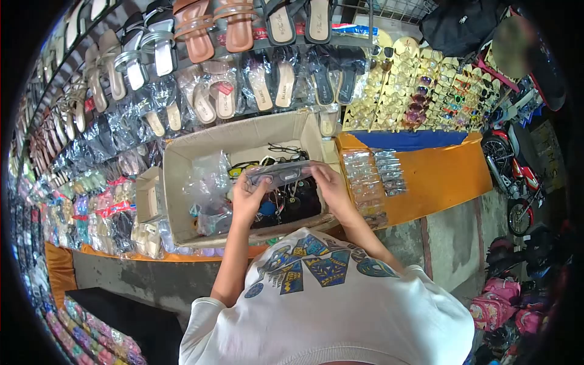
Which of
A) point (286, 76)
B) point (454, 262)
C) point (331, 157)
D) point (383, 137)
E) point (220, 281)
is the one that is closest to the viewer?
point (220, 281)

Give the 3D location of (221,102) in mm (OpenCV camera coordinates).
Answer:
(-229, -263, 509)

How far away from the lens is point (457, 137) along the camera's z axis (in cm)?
94.4

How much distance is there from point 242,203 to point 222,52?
0.368 m

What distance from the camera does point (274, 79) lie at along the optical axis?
1.560ft

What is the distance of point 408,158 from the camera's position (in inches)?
35.33

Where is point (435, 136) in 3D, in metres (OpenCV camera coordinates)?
(0.952, -0.348, 0.972)

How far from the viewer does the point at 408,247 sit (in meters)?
1.479

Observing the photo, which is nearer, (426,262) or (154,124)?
(154,124)

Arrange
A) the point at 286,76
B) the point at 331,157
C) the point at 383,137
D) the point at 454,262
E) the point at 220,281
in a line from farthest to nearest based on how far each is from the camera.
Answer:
1. the point at 454,262
2. the point at 383,137
3. the point at 331,157
4. the point at 286,76
5. the point at 220,281

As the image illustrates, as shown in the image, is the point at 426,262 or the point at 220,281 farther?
the point at 426,262

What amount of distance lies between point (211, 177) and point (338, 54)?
1.911 ft

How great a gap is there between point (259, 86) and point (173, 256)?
2.856 ft

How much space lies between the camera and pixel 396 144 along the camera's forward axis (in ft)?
3.285

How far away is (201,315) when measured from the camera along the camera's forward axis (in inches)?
10.51

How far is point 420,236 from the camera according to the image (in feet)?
4.935

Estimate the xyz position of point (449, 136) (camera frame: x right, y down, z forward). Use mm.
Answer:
(1097, -358, 951)

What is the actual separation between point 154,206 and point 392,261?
975 mm

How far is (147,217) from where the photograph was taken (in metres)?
0.679

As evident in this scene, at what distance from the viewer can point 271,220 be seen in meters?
0.667

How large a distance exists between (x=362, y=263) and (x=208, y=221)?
1.728 feet

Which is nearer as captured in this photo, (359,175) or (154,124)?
(154,124)

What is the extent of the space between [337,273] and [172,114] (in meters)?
0.647
